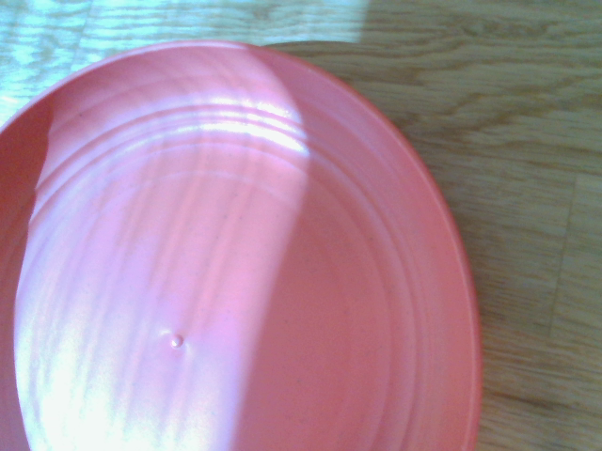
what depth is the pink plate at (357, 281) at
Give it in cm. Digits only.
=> 18.6
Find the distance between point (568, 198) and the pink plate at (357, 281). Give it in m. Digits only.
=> 0.070
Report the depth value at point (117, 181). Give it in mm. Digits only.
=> 219
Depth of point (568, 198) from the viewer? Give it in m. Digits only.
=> 0.178
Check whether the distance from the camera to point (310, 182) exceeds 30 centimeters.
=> no
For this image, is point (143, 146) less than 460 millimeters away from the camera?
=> yes
